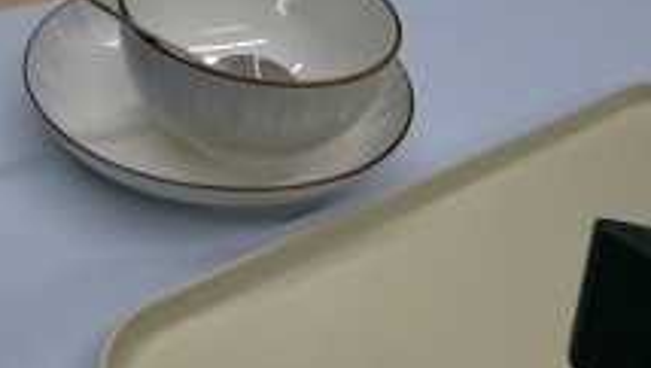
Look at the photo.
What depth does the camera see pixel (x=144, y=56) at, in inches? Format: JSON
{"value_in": 9.4}
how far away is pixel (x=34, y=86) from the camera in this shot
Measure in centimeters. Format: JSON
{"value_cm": 27.3}
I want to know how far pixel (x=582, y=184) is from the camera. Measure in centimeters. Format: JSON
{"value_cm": 35.0}
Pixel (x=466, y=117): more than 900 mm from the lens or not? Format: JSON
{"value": false}
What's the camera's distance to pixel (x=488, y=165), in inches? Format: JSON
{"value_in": 13.1}
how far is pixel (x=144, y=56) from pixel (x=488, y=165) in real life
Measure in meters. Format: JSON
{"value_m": 0.175}
